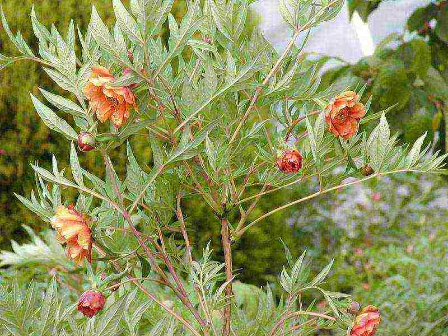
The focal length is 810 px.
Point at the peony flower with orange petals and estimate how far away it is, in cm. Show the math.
Position in the image: (108, 97)
Opposite edges: (92, 68), (125, 121)
Size in the image = sqrt((125 - 92)^2 + (121 - 68)^2) = 62 px
Real size ≈ 7.8 cm
Distance = focal length * real size / size in the image = 810 * 7.8 / 62 = 101.9 cm
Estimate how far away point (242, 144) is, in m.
1.16
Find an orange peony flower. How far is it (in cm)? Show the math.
Position in the image: (73, 233)
Opposite edges: (61, 205), (89, 261)
Size in the image = sqrt((89 - 61)^2 + (261 - 205)^2) = 63 px
Real size ≈ 8.0 cm
Distance = focal length * real size / size in the image = 810 * 8.0 / 63 = 102.9 cm
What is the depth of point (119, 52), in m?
0.98
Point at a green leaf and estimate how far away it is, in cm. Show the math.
Position in the image: (378, 143)
Opposite edges: (374, 170), (383, 113)
Size in the image = sqrt((383 - 374)^2 + (170 - 113)^2) = 58 px
Real size ≈ 7.8 cm
Distance = focal length * real size / size in the image = 810 * 7.8 / 58 = 108.9 cm
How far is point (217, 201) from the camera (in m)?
1.21
